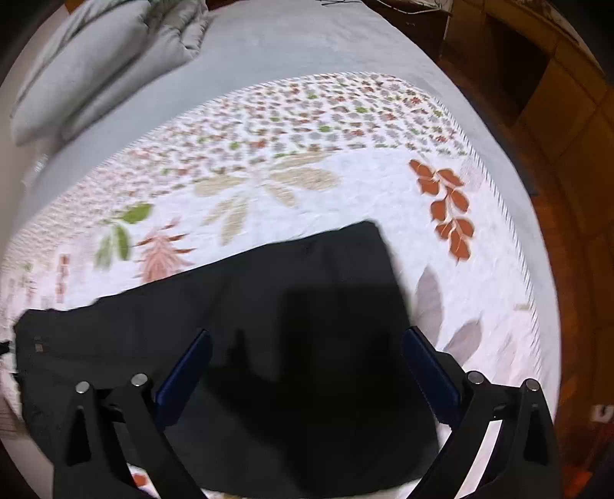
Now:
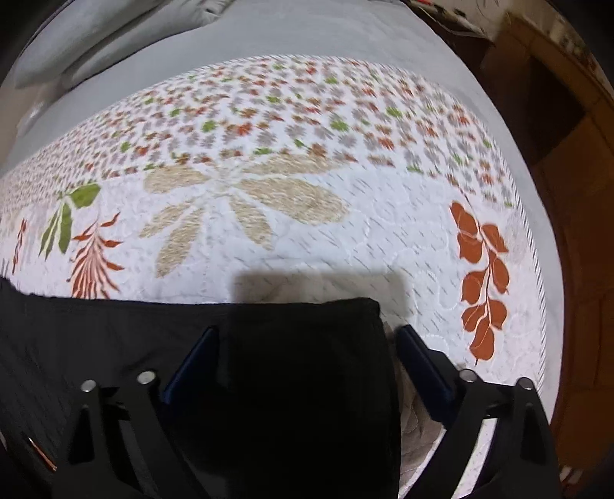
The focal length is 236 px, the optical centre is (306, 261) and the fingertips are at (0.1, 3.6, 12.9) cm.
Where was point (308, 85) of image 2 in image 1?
[296, 103]
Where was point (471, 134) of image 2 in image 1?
[424, 109]
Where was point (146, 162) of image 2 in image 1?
[191, 178]
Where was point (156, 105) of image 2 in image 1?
[181, 137]
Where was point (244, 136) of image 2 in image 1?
[263, 148]
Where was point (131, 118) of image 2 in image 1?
[161, 150]
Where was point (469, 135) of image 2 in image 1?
[422, 111]
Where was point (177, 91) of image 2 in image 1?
[197, 124]
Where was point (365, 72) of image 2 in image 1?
[335, 83]
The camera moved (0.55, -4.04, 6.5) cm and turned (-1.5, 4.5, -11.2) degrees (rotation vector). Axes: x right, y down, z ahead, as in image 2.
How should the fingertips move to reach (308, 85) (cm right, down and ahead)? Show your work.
Same point in image 1: (296, 103)
Lens distortion: too large to triangulate
Depth by eye ≈ 15.7 cm
Right of the camera ≈ 0.1 cm
Down from the camera ≈ -14.8 cm
From the fingertips = (right, down, depth) − fingertips = (0.1, -14.8, 15.7) − (0.1, 3.6, 12.9) = (0.0, -18.4, 2.8) cm
Between the fingers? no
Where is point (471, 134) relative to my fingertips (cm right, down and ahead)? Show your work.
Same point in image 1: (424, 109)
Lens distortion: too large to triangulate
Depth by eye ≈ 15.0 cm
Right of the camera ≈ 14.9 cm
Down from the camera ≈ -11.5 cm
From the fingertips = (right, down, depth) − fingertips = (14.9, -11.5, 15.0) − (0.1, 3.6, 12.9) = (14.8, -15.1, 2.1) cm
Between the fingers? no
